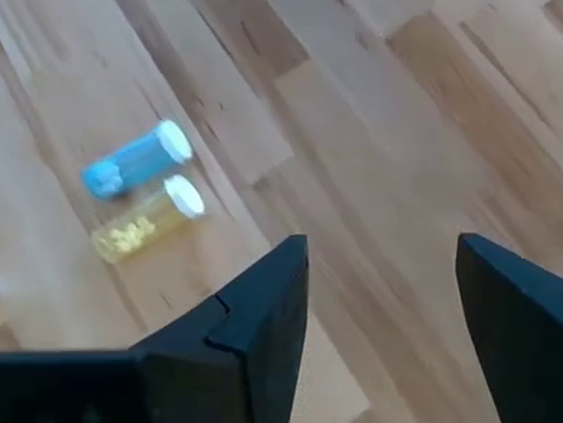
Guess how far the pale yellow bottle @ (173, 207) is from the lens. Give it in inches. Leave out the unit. 11.5
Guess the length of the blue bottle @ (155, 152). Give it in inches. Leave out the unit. 2.6
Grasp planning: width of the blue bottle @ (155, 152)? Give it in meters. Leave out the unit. 0.024
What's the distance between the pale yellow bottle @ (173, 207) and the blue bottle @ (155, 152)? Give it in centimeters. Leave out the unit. 3.6
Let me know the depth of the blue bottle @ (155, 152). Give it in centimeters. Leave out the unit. 28.5
